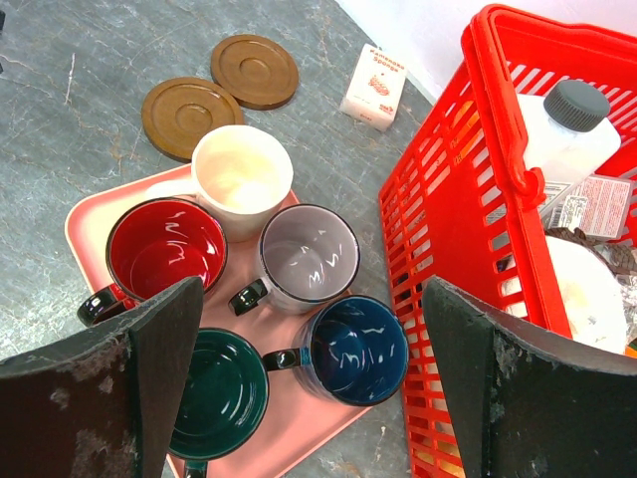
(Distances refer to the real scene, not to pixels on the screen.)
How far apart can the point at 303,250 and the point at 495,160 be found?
0.22m

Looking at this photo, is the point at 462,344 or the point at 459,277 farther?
the point at 459,277

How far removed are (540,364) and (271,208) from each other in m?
0.28

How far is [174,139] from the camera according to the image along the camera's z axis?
1.379 ft

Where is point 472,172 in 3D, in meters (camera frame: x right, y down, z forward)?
(0.115, -0.050, 0.287)

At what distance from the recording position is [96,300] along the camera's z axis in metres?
0.28

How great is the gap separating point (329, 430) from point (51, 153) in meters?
0.38

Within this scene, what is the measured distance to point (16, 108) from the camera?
1.271ft

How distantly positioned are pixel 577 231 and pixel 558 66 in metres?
0.17

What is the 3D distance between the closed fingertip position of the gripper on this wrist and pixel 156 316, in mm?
59

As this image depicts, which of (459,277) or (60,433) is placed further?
(459,277)

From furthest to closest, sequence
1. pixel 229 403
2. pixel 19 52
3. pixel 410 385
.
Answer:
pixel 19 52 → pixel 410 385 → pixel 229 403

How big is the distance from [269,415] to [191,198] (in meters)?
0.21

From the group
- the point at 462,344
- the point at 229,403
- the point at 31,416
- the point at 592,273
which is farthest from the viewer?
the point at 229,403

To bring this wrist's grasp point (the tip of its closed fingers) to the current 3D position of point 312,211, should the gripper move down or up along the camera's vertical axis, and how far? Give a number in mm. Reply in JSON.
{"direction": "up", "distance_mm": 43}

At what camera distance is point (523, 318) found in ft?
0.77

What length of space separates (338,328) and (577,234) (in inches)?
10.27

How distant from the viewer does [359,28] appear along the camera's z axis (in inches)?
22.95

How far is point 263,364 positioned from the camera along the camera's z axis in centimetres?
29.1

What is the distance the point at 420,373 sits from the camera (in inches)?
14.12

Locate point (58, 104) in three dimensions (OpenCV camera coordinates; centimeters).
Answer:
(-27.0, -14.2, 40.2)

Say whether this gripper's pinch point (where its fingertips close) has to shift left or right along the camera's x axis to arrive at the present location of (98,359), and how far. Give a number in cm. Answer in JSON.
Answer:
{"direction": "left", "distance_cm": 4.3}

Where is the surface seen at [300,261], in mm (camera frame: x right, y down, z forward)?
(-18, 22, 412)

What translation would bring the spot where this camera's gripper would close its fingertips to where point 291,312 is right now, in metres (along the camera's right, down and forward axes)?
(-0.023, 0.051, 0.226)

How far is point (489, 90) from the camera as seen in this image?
0.25 m

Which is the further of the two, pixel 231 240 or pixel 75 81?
pixel 75 81

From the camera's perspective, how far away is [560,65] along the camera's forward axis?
31.9 centimetres
